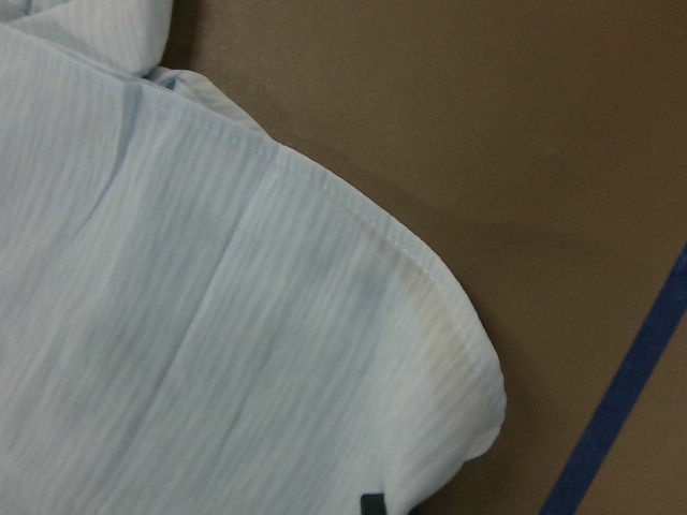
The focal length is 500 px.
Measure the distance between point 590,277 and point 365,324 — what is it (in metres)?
0.081

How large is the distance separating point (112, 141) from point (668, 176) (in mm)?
208

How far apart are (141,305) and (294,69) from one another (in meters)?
0.110

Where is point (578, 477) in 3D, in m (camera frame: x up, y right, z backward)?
(-0.077, 0.081, -0.173)

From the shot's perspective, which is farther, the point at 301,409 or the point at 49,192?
the point at 49,192

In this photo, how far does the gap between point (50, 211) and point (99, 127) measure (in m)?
0.041

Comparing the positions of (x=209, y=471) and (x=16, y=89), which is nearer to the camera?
(x=209, y=471)

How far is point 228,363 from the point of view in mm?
188

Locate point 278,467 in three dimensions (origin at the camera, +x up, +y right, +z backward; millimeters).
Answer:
(-78, -24, -183)

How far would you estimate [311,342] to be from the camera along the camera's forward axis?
7.22 inches

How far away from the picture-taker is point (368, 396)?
0.176 meters

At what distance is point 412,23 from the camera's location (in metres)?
0.186

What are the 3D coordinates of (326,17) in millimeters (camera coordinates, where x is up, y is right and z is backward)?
(92, -7, -191)

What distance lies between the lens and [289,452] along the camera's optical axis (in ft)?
0.600

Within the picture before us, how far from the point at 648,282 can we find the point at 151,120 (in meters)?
0.192

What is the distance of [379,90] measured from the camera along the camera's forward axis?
0.614 feet

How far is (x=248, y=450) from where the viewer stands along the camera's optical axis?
0.186m

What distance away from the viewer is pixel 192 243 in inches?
7.58

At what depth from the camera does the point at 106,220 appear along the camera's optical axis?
0.201m

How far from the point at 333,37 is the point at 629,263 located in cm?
13.6
